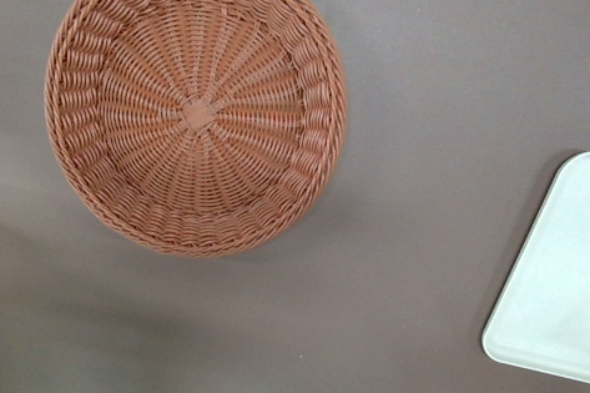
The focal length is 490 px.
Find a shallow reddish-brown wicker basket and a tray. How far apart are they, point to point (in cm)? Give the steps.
Shallow reddish-brown wicker basket: pixel (196, 85), depth ~ 50.2 cm
Tray: pixel (554, 323), depth ~ 58.6 cm
Gap in the image plane ~ 50.0 cm
Depth gap = 58.6 - 50.2 = 8.4 cm
Total distance = sqrt(gap in the image plane**2 + depth gap**2) = sqrt(50.0**2 + 8.4**2) = 50.7 cm
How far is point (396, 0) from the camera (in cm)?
47.6
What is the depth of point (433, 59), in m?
0.492
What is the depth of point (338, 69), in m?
0.452
